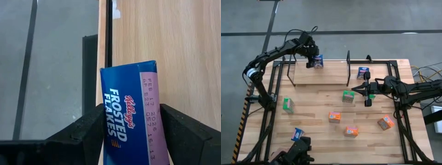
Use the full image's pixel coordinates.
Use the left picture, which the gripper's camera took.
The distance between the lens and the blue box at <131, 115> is eight centimetres.
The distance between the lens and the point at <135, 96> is nine centimetres.
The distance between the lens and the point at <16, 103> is one hundred forty-one centimetres.
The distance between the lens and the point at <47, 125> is one hundred twenty-five centimetres.
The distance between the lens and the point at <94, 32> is one hundred thirty-three centimetres.
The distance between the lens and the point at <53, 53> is one hundred forty-two centimetres.
